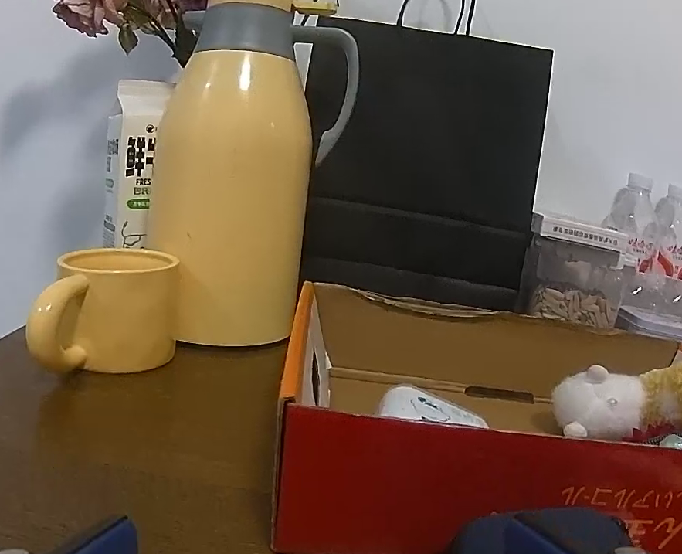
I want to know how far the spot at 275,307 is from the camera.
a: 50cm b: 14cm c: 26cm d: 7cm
a
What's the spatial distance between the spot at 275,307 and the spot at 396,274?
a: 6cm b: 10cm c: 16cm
c
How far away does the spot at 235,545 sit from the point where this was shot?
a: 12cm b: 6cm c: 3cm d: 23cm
d
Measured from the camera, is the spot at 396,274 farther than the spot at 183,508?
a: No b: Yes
b
